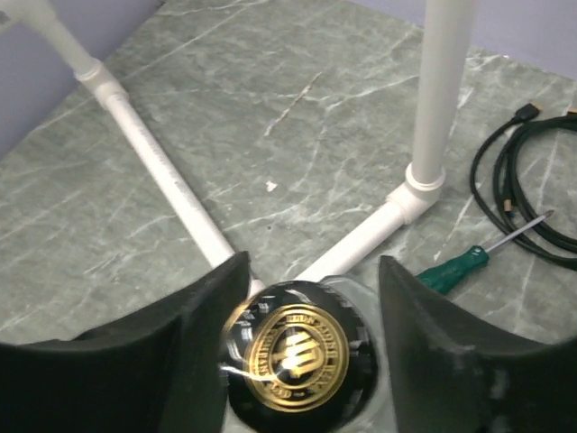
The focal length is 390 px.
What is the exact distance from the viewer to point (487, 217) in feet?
1.143

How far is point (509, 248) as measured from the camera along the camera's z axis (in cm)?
33.3

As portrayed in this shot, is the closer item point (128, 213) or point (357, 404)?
point (357, 404)

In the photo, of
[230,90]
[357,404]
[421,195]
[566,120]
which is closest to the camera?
[357,404]

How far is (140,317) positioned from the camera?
0.298ft

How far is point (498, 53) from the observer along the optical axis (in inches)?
16.48

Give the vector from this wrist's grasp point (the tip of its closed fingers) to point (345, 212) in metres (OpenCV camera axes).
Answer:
(0.048, -0.022, 0.234)

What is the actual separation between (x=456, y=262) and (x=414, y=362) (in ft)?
0.855

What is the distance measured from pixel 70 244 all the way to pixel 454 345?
45.9cm

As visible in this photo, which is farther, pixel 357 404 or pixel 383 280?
pixel 383 280

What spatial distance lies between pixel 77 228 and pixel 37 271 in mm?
59

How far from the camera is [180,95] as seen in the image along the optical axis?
497mm

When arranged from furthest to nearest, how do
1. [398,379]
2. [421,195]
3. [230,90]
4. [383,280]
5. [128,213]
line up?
[230,90]
[128,213]
[421,195]
[383,280]
[398,379]

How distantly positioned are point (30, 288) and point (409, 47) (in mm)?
494

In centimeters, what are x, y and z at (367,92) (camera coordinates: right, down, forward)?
(9.0, -14.1, 43.6)

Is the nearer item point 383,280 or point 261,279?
point 383,280

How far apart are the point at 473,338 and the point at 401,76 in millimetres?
418

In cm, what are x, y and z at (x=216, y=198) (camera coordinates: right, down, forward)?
(-7.5, -2.0, 42.4)

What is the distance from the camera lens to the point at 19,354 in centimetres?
4.6

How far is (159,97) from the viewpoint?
50.3 cm

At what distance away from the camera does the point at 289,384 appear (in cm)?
6.7

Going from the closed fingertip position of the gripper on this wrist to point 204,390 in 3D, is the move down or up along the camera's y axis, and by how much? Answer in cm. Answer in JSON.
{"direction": "down", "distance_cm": 2.6}

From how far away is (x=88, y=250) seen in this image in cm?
43.4

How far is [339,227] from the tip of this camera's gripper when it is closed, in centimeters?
23.3

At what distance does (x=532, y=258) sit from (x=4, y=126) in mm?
619

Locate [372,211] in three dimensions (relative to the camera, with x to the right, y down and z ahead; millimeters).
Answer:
(83, -5, 377)

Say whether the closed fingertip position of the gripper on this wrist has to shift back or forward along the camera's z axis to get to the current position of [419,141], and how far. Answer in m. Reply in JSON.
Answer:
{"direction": "forward", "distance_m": 0.130}
